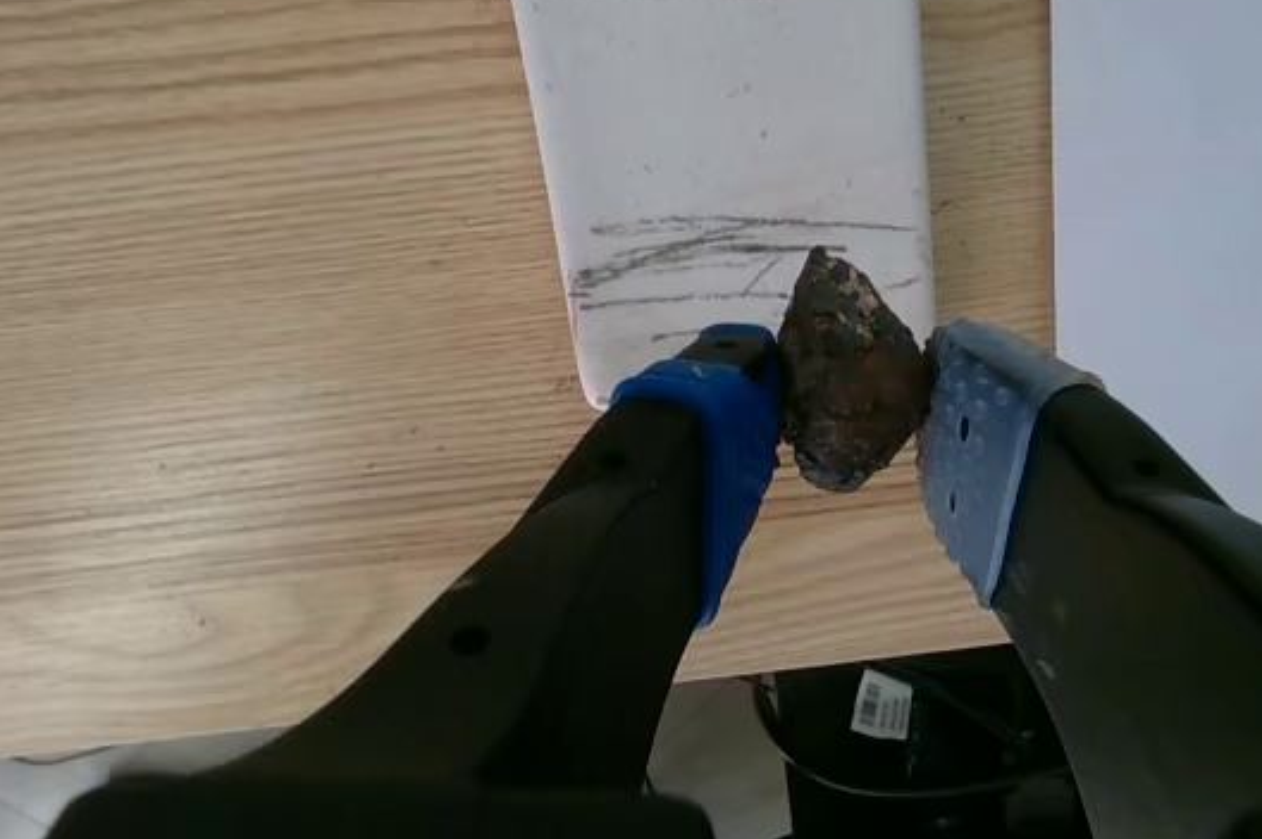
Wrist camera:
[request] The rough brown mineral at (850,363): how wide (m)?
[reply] 0.020 m
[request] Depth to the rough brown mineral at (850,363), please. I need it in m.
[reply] 0.126 m
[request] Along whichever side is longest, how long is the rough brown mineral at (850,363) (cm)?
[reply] 3.2 cm
